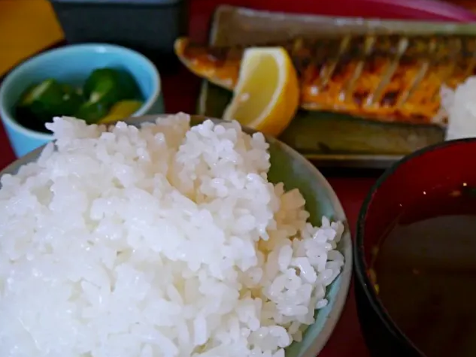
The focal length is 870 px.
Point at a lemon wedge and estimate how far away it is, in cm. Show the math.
Pixel: (265, 91)
Endpoints: (259, 131), (271, 46)
Size in the image = sqrt((271 - 259)^2 + (131 - 46)^2) = 86 px
Physical size ≈ 4.2 cm
Depth = focal length * physical size / size in the image = 870 * 4.2 / 86 = 42.5 cm
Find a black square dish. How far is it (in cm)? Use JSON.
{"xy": [122, 10], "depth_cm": 43.9}
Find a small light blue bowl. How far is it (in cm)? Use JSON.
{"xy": [74, 76], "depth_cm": 43.7}
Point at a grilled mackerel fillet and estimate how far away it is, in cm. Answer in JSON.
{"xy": [379, 71], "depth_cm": 45.2}
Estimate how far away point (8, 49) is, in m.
0.493
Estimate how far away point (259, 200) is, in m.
0.336
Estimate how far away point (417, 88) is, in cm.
44.9
